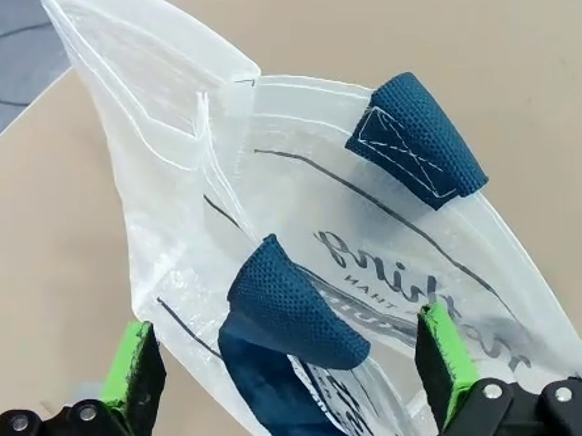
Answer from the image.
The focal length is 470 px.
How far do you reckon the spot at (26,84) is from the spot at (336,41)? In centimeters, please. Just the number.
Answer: 118.0
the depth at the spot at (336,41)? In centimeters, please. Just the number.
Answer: 40.0
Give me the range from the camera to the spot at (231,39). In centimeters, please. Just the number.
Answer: 38.3
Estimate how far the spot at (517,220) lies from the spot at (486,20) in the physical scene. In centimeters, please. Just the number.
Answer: 21.1
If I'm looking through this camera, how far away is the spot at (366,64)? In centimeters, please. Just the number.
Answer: 40.3
